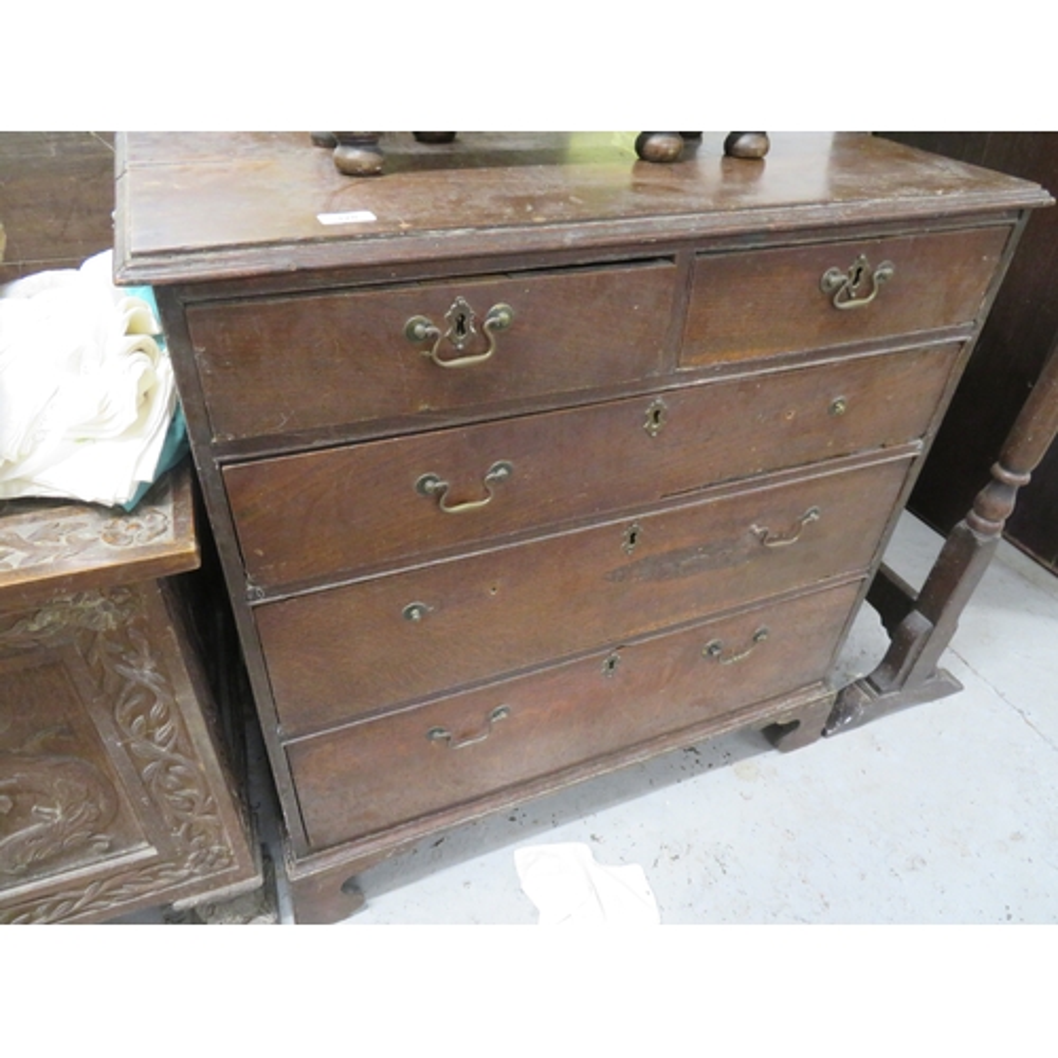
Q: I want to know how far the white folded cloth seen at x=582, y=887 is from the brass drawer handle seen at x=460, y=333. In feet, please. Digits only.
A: 2.8
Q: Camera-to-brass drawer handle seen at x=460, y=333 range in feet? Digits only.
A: 3.3
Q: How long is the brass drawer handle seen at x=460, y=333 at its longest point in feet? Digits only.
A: 0.3
